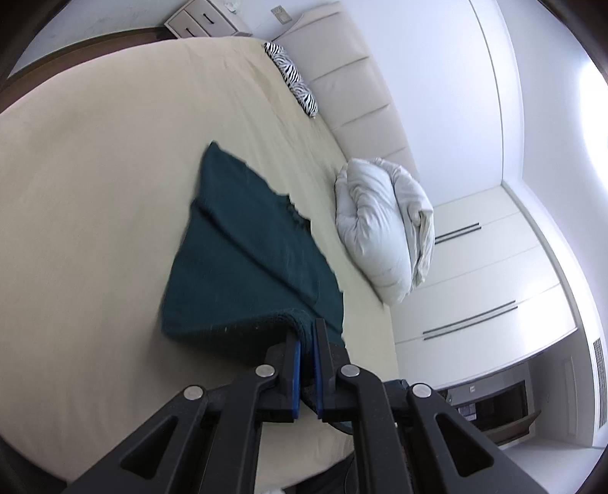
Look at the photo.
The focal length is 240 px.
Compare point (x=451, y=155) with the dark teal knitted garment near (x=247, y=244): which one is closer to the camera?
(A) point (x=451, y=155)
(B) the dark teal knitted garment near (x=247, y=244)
B
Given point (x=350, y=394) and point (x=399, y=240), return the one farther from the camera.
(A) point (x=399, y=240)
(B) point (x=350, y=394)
A
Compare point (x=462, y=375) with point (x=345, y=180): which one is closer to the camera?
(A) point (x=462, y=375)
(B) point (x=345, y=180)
B
